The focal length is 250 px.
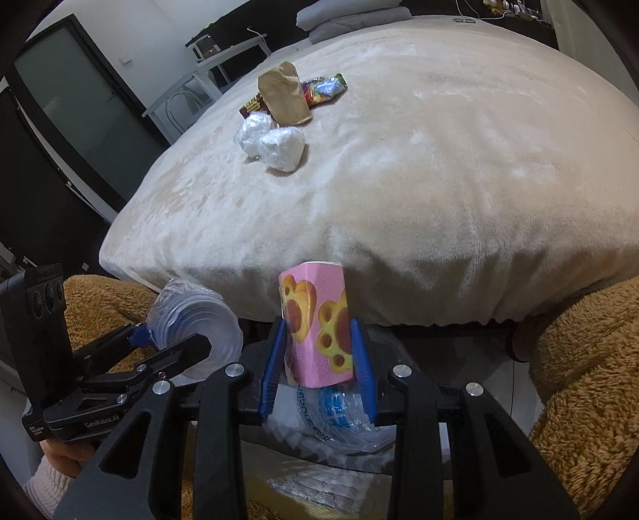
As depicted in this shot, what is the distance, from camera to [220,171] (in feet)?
1.09

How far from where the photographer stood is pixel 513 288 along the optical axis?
162mm

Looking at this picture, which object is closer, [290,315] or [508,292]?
[290,315]

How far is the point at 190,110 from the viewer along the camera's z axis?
1.38 m

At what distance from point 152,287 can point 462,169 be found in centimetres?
46.3

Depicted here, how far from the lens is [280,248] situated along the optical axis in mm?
219

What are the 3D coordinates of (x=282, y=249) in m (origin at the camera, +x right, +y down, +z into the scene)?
(-0.030, -0.015, 0.218)

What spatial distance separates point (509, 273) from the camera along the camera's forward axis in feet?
0.50

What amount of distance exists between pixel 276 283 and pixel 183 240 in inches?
6.11

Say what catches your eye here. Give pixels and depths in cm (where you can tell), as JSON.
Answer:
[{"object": "pink tissue pack", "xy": [315, 323], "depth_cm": 11.1}, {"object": "colourful wrapper", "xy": [323, 89], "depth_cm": 26.0}, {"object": "brown fuzzy throw", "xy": [587, 360]}]

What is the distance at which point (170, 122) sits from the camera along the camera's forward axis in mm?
1228

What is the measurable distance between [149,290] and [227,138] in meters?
0.31

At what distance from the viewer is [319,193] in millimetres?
215

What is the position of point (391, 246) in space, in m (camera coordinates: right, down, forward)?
(0.056, -0.014, 0.177)

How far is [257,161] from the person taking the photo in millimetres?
297

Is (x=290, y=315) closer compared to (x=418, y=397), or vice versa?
(x=418, y=397)

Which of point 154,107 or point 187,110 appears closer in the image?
point 154,107

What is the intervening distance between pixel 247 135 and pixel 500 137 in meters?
0.29
